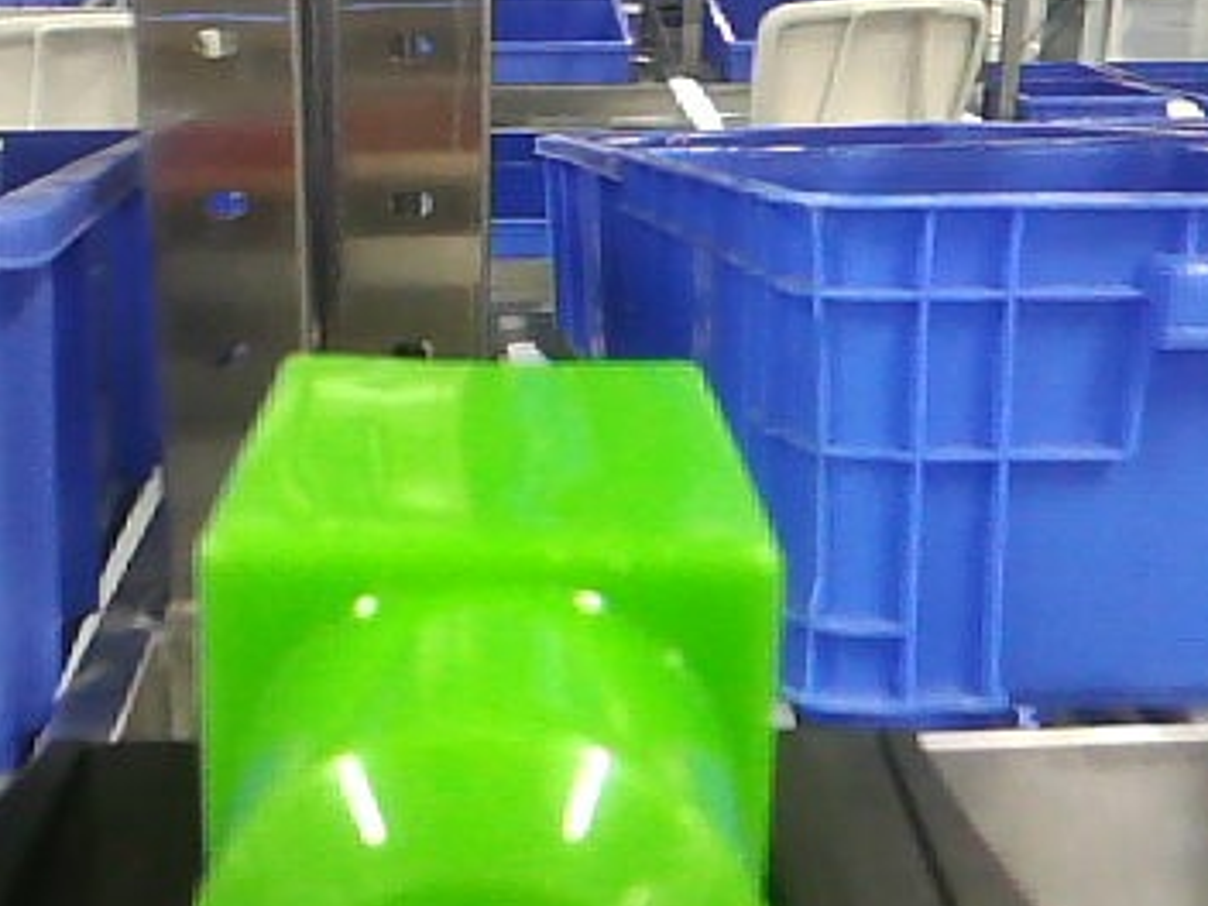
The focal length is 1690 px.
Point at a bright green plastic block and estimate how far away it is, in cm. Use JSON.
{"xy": [482, 609], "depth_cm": 8.6}
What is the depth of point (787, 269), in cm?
50.2
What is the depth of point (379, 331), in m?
0.56
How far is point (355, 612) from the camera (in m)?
0.09
